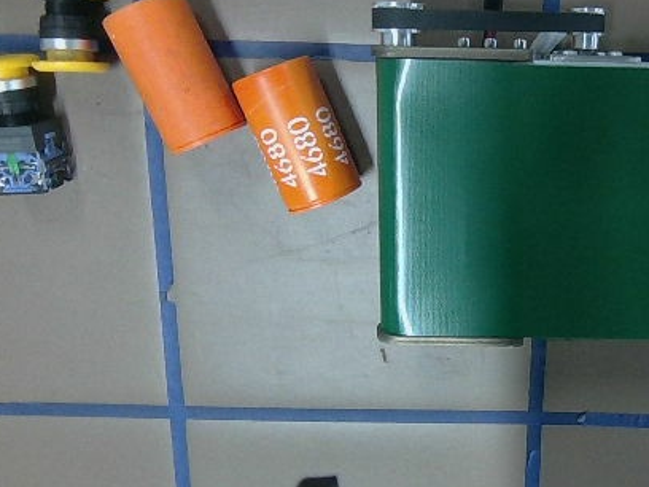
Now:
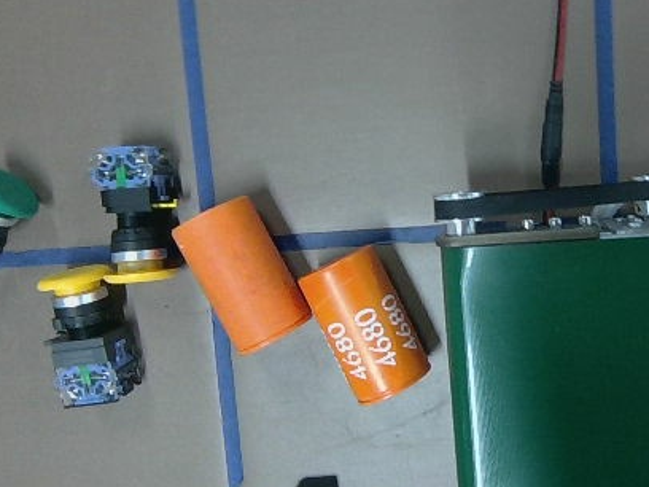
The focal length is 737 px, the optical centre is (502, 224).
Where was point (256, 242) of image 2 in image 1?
[190, 41]
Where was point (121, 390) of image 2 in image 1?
[50, 183]
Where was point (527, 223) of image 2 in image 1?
[464, 41]
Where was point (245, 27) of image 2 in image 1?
out of view
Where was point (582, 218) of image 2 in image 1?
[518, 41]
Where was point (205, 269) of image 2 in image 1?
[137, 63]
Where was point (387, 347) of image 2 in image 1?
[319, 158]
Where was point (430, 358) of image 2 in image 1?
[362, 177]
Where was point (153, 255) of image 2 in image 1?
[83, 45]
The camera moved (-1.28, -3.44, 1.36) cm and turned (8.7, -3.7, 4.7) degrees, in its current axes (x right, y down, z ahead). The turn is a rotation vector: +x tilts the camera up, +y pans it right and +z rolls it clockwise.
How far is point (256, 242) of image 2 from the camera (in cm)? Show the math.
In image 1: (190, 41)
Lens distortion: small
Without the rotation = (190, 41) rotated by (-8.7, 3.7, -4.7) degrees = (242, 182)
Parallax in y = 182 - 242 = -60 px
Pixels from centre = 182 - 224 = -42 px
Depth = (focal length * move down - pixels from centre * move ahead) / parallax = (737 * (-3.44) - (-42) * 1.36) / (-60) = (-2535.28 - (-57.12)) / (-60) = -2478.16 / (-60) = 41.3 cm
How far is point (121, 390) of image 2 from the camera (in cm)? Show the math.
In image 1: (50, 183)
Lens distortion: small
Without the rotation = (50, 183) rotated by (-8.7, 3.7, -4.7) degrees = (113, 329)
Parallax in y = 329 - 390 = -61 px
Pixels from centre = 329 - 224 = 105 px
Depth = (focal length * move down - pixels from centre * move ahead) / parallax = (737 * (-3.44) - 105 * 1.36) / (-61) = (-2535.28 - 142.8) / (-61) = -2678.08 / (-61) = 43.9 cm
